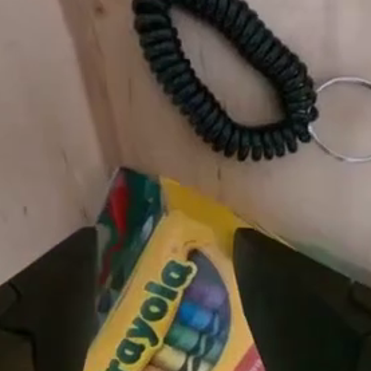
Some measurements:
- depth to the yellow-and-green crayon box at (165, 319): 11.4 cm.
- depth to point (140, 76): 11.9 cm.
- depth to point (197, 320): 11.6 cm.
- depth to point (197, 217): 11.0 cm.
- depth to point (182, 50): 11.8 cm.
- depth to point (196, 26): 11.6 cm.
